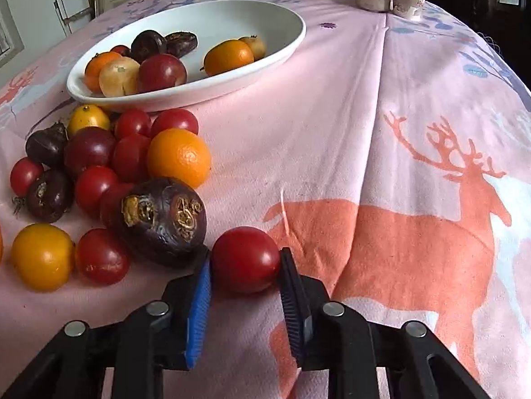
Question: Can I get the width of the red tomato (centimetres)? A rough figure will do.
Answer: 3 centimetres

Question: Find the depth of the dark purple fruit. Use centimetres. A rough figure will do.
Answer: 12 centimetres

